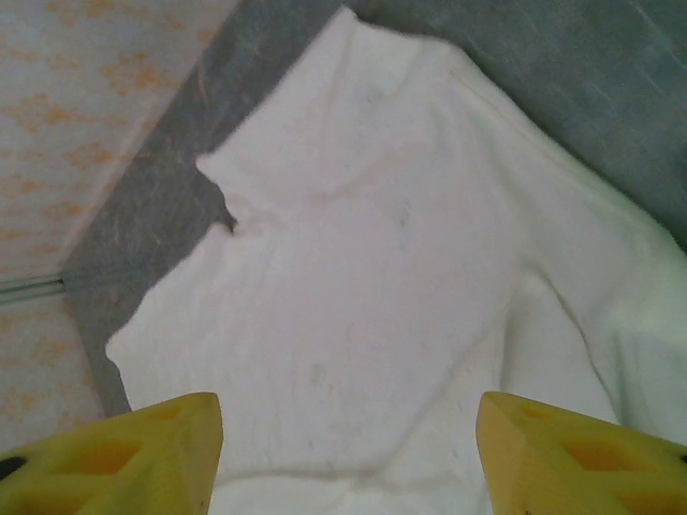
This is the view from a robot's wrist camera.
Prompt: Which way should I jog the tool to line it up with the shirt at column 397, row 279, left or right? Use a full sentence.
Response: The shirt at column 397, row 279 is positioned to the gripper's right.

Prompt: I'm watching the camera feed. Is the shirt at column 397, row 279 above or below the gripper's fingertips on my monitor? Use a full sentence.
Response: In the picture, the shirt at column 397, row 279 is above the gripper's fingertips.

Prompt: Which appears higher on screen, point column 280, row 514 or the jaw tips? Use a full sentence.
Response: In the picture, the jaw tips appear higher than point column 280, row 514.

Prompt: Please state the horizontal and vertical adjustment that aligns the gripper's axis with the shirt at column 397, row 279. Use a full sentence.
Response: Aligning the claw with the shirt at column 397, row 279 in the gripper's own frame takes 3.2 centimetres to the right and 6.2 centimetres down.

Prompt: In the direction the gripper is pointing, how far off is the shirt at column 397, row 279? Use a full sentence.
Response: The along-axis distance from the fingertips to the shirt at column 397, row 279 works out to 17.0 centimetres.

